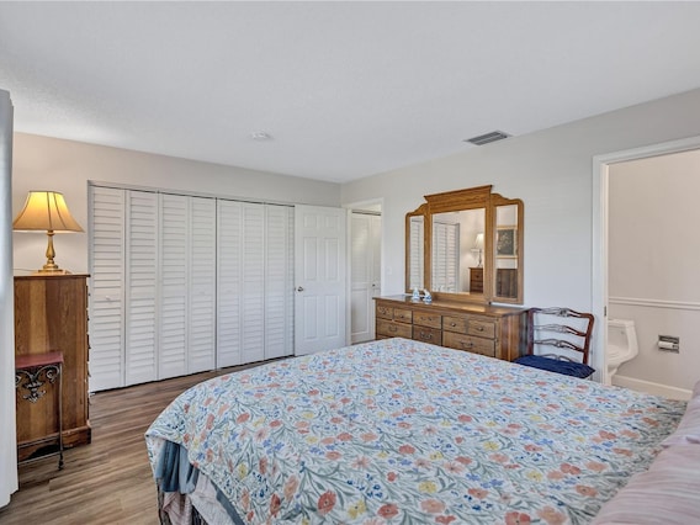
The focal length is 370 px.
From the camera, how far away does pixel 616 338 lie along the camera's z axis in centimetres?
345

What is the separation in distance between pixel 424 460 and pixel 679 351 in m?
3.47

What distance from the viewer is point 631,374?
11.4 ft

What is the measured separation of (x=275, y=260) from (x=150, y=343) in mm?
1616

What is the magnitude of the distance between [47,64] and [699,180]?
4.82m

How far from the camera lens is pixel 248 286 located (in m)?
4.39

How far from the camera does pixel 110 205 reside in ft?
11.7

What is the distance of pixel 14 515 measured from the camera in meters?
1.88

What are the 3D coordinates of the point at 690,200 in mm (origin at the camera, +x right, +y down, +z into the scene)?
(2969, -541, 3191)

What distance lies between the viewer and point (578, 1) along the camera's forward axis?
1530 millimetres

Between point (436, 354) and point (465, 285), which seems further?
point (465, 285)

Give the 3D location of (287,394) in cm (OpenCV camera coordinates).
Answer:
(-26, 55, 154)

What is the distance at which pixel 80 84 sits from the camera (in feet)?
7.40

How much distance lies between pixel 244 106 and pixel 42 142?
2026 mm

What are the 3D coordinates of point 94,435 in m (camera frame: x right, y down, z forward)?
(-1.86, 1.26, 2.71)

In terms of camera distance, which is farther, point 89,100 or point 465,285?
point 465,285

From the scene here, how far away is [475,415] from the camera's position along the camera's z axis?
134 centimetres

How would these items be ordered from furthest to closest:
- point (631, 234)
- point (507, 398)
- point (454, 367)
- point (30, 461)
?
point (631, 234) > point (30, 461) > point (454, 367) > point (507, 398)

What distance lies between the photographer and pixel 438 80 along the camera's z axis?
86.2 inches

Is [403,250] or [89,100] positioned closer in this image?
[89,100]

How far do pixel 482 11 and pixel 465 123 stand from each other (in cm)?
134

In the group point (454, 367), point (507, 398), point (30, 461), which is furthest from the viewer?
point (30, 461)

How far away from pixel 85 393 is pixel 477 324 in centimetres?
297
